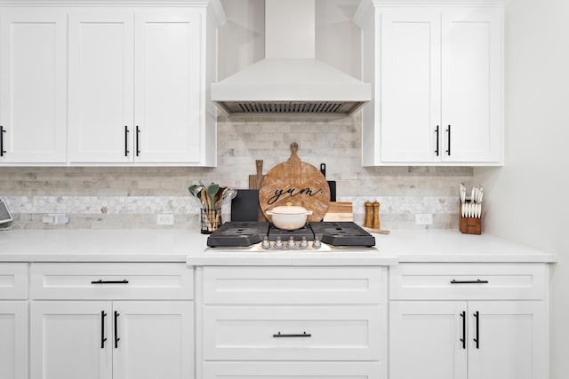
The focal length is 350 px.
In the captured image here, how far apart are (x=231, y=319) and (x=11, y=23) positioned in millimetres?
2122

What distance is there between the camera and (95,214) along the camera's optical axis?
2467 mm

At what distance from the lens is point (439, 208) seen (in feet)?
8.14

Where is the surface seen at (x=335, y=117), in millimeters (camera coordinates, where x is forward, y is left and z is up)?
(2459, -354, 499)

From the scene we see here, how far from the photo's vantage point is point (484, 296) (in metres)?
1.76

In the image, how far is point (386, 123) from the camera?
213cm

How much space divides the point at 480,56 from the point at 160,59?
74.7 inches

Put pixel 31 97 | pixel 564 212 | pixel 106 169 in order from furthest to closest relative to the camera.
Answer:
pixel 106 169, pixel 31 97, pixel 564 212

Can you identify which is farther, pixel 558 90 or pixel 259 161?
pixel 259 161

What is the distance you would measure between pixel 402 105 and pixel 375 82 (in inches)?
8.3

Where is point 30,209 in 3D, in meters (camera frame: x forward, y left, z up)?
(2.45, 1.75, -0.14)

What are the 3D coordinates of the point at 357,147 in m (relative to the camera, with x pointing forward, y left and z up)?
(2.47, -0.51, 0.29)

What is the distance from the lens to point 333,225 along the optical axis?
7.41 ft

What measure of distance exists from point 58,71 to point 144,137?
0.63 meters

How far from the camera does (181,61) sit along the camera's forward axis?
2092 mm

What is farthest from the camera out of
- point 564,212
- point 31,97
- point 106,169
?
point 106,169

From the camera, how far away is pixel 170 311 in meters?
1.76

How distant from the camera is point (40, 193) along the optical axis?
2.45 m

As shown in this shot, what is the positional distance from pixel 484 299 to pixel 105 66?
2.43 meters

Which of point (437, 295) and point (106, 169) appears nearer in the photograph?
point (437, 295)

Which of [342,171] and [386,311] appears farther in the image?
[342,171]

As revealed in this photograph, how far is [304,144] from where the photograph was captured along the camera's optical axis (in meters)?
2.48

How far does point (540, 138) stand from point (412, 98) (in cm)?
69
